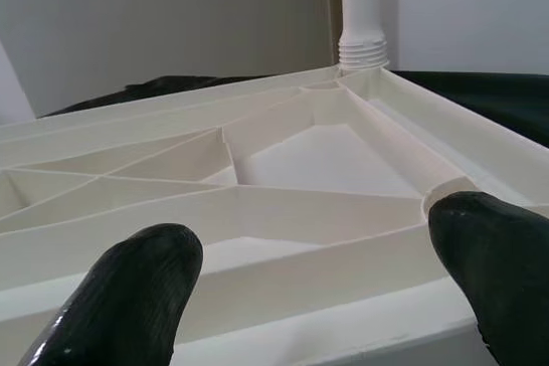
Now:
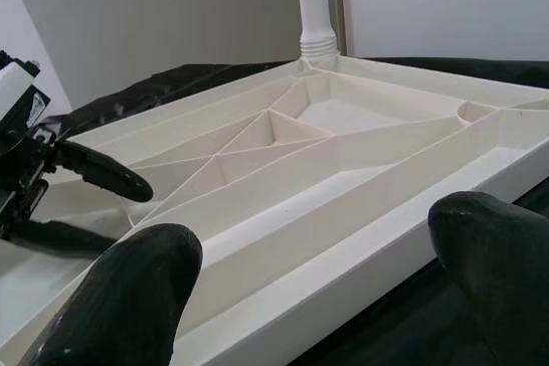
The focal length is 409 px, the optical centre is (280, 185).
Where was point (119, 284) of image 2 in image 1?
on the gripper
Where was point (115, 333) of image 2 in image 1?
on the gripper
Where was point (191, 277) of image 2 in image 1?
on the gripper
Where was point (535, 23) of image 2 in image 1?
out of view
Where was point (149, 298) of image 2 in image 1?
on the gripper
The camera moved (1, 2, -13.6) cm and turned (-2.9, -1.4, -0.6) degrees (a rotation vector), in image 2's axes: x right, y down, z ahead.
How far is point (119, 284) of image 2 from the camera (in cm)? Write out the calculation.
Same point in image 1: it moves with the camera, so can't triangulate
Depth ≈ 6.7 cm
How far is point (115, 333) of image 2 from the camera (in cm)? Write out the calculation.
Same point in image 1: it moves with the camera, so can't triangulate
Depth ≈ 6.2 cm
